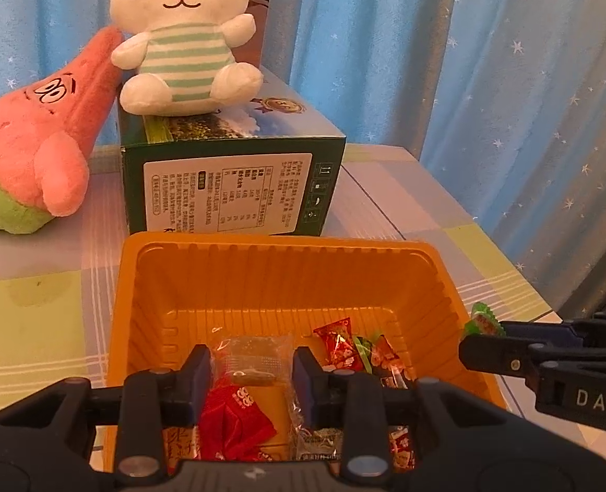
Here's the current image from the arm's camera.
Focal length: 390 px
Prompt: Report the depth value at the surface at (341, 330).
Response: around 31.7 centimetres

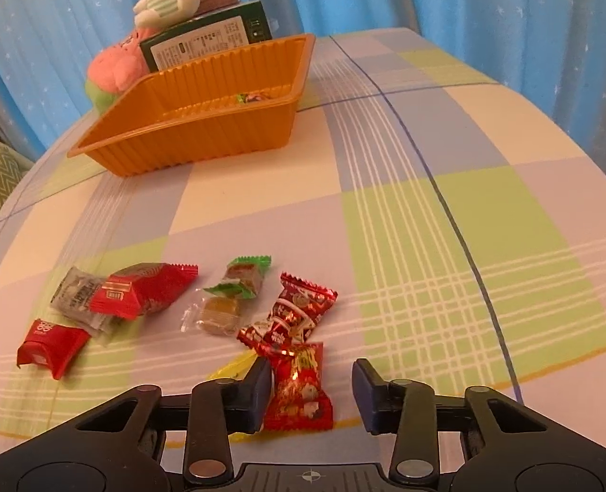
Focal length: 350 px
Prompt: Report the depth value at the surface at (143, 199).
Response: around 33.8 centimetres

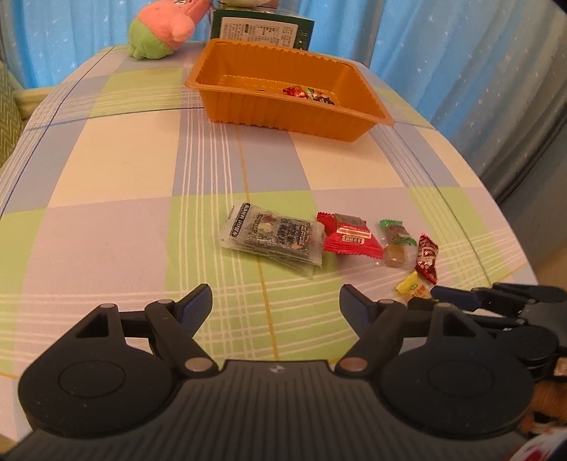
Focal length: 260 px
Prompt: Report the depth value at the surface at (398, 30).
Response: around 64.9 centimetres

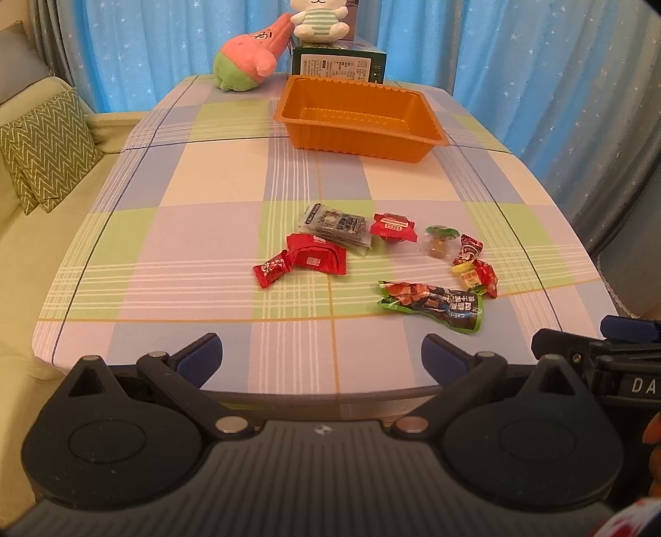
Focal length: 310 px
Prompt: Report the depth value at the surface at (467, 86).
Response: around 84.5 centimetres

